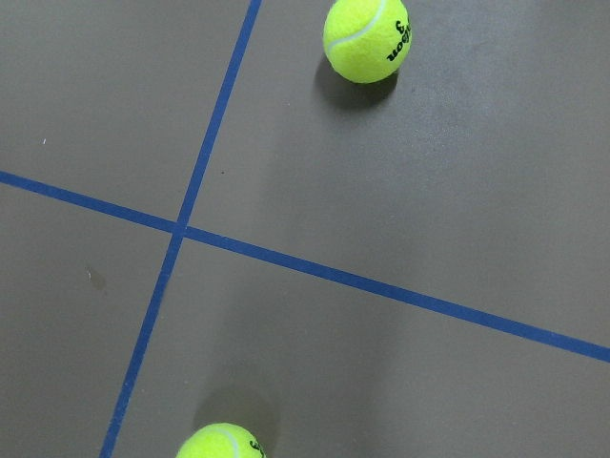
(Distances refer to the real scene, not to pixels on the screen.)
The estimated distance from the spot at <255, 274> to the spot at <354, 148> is 133 millimeters.
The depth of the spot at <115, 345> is 373 millimeters.
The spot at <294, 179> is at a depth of 372 millimeters.
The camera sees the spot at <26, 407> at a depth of 376 millimeters.
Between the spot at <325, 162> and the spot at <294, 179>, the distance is 30 millimeters.
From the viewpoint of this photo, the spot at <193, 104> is 390 millimeters away.
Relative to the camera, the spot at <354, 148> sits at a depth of 369 millimeters.
